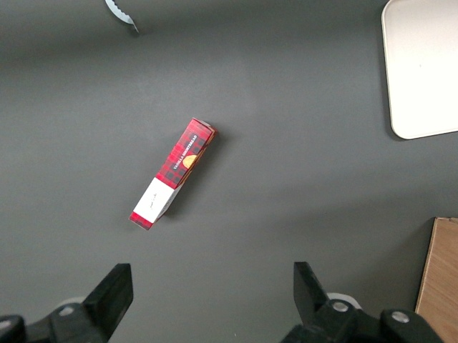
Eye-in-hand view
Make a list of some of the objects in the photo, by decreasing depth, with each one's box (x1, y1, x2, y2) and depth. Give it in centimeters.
1. white tray: [382, 0, 458, 139]; 52.4 cm
2. white serrated plastic object: [105, 0, 138, 32]; 51.8 cm
3. red and white box: [130, 118, 217, 230]; 47.5 cm

